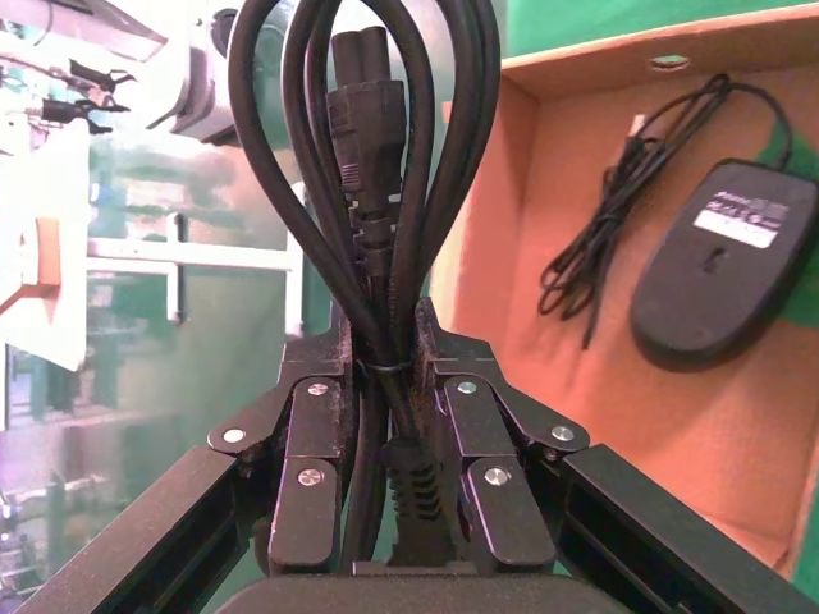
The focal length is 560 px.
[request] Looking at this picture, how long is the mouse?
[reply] Probably 4.2 inches.
